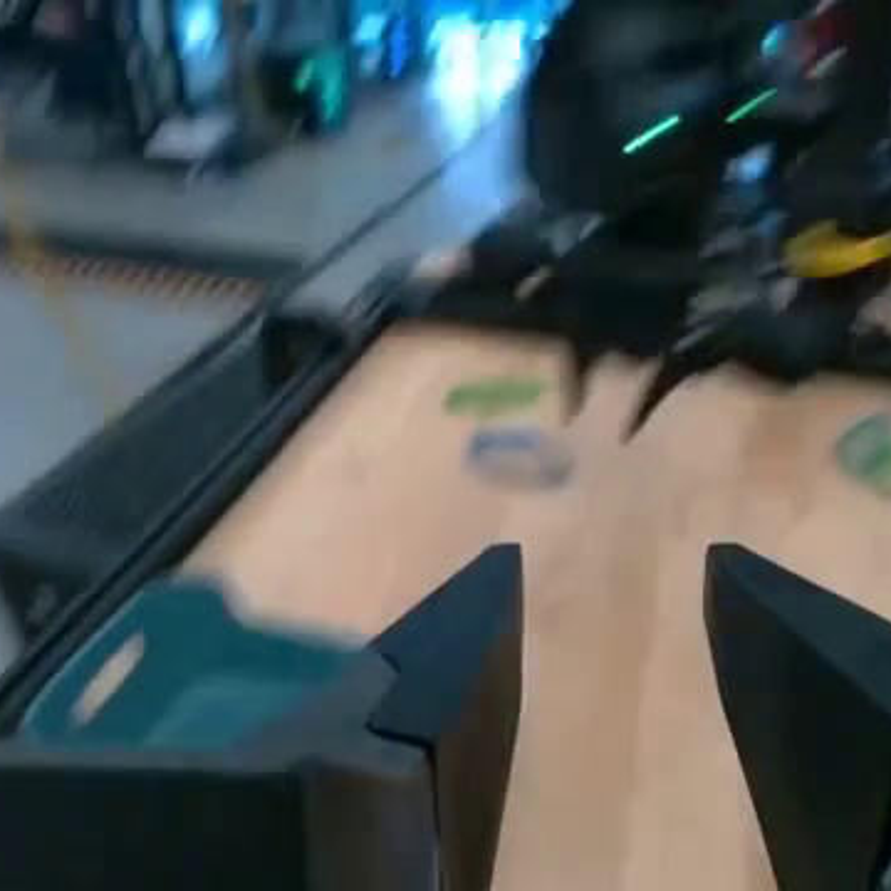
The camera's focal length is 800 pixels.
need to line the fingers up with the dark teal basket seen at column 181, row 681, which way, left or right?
Left.
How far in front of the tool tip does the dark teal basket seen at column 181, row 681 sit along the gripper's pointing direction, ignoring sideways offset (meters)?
Roughly 0.194 meters.
